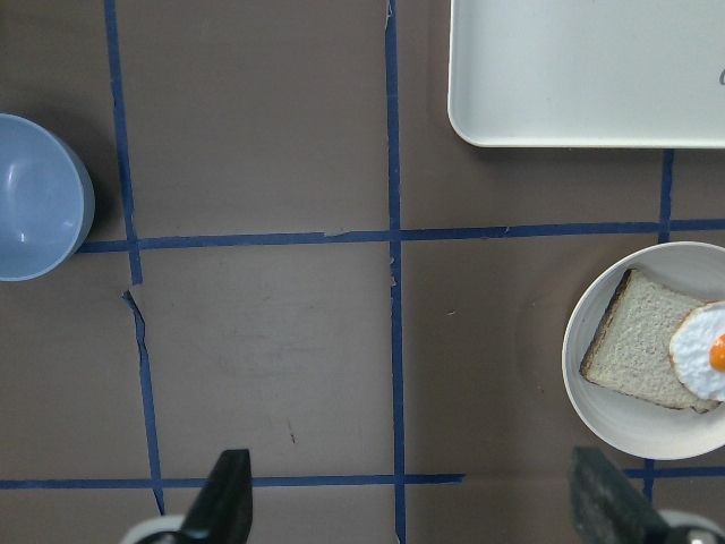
Q1. Compute the depth of pixel (452, 348) in camera coordinates.
A1. 19.3 in

Q2. Find the depth of pixel (126, 52).
A2. 17.9 in

Q3. Hey, which is nearer the camera, pixel (617, 491) or pixel (581, 167)?
A3. pixel (617, 491)

Q4. How far is pixel (44, 340) from me, looking through this camera?
A4. 19.6 in

Q5. What is the distance between the camera and pixel (24, 222)?
A5. 18.5 in

Q6. Taking depth into account, what's the distance between pixel (581, 167) and pixel (44, 340)?
A6. 20.5 in

Q7. what depth is pixel (651, 84) at
A7. 17.6 in

Q8. Checking: how far is pixel (651, 84) from pixel (452, 348)?
A8. 11.3 in

